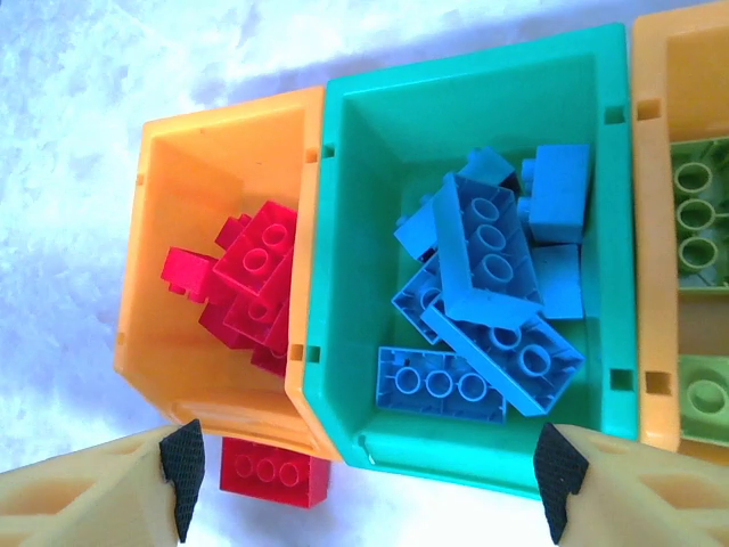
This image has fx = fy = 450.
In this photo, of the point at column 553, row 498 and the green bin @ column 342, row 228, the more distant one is the green bin @ column 342, row 228.
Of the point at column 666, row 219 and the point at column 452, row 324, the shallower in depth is the point at column 666, row 219.
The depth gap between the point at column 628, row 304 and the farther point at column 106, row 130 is 256 mm.
